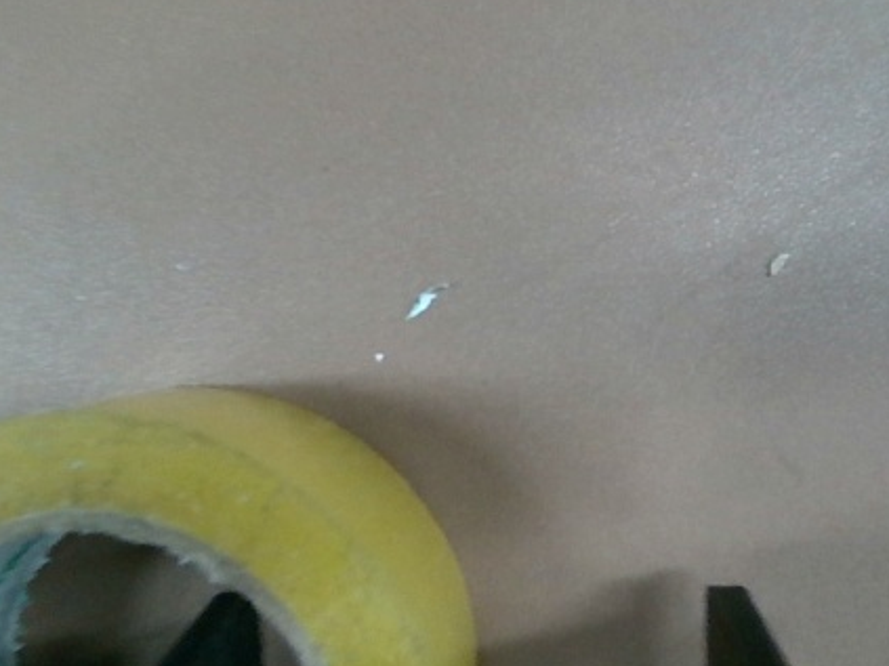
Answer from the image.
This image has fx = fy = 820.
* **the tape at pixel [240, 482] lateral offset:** Left: 31 millimetres.
